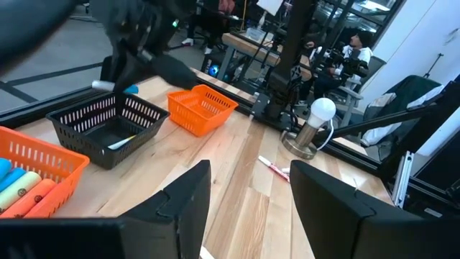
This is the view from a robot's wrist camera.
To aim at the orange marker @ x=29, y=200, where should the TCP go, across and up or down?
22.7 cm to the left, 9.9 cm down
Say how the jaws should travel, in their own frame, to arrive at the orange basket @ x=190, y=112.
9.4 cm to the left, 7.0 cm down, 36.3 cm forward
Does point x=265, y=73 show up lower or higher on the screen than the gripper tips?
higher
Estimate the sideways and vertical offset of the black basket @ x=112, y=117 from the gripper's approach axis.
23.6 cm to the left, 6.9 cm down
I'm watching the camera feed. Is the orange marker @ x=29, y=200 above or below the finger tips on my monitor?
below
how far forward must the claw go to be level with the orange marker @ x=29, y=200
11.0 cm
